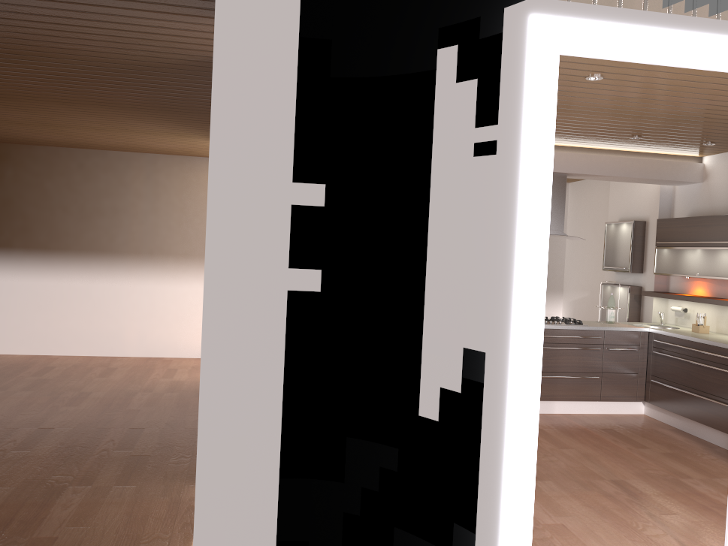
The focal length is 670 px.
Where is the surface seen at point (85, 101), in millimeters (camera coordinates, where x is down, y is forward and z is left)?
(-1448, 5600, 2346)

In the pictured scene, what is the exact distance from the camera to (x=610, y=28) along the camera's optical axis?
9.80 ft

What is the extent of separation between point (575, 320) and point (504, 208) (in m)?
4.27

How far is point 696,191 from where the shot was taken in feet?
23.0

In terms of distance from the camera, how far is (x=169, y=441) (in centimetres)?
519

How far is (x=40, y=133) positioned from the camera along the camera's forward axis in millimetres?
7493

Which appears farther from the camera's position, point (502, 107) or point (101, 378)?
point (101, 378)

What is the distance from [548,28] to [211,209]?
5.47 ft

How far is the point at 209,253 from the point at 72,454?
285 cm

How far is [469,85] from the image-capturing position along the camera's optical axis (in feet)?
9.46

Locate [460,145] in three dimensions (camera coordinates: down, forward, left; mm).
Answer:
(-554, 2890, -421)

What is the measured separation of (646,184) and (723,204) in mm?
1143

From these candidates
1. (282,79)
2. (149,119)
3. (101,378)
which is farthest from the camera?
(101,378)

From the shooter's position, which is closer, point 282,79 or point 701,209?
point 282,79

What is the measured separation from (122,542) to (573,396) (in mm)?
4673

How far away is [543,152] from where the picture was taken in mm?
2988

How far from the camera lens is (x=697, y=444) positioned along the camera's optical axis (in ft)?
19.1

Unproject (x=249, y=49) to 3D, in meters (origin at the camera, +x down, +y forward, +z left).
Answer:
(-0.91, 2.72, 0.47)

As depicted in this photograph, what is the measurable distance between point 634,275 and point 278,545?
621 cm

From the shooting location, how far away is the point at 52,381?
23.3ft

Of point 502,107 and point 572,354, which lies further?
point 572,354

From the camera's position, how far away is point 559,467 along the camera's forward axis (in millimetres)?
5007

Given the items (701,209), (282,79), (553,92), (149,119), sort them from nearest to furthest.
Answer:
(282,79) → (553,92) → (149,119) → (701,209)
